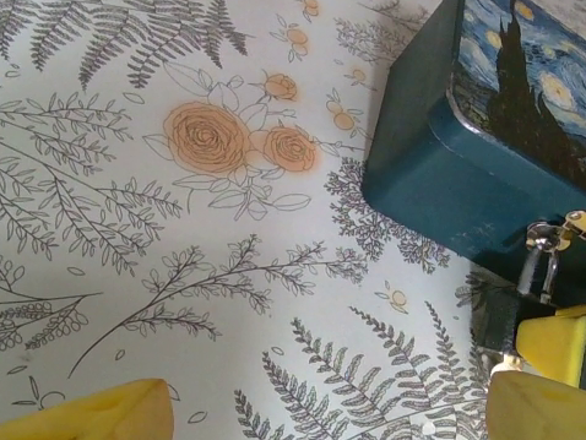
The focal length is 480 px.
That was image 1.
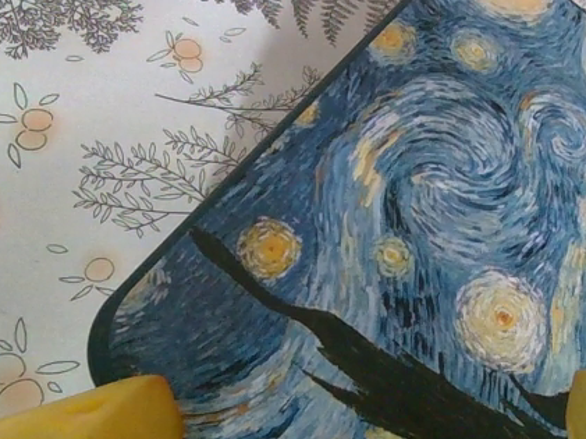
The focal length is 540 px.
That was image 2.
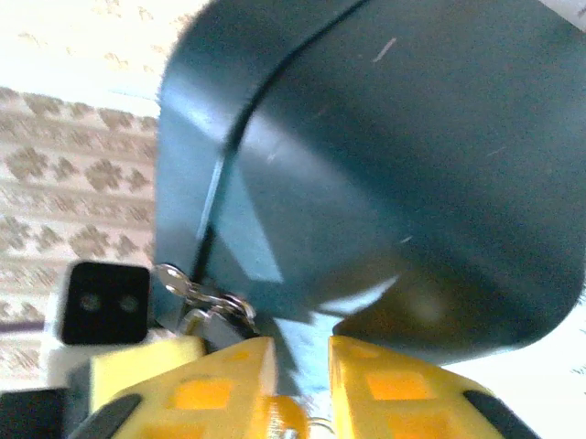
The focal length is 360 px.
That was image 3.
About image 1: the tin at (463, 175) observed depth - 21 centimetres
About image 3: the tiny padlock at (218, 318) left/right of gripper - left
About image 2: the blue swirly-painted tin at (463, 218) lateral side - right
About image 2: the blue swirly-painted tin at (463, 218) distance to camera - 13 centimetres
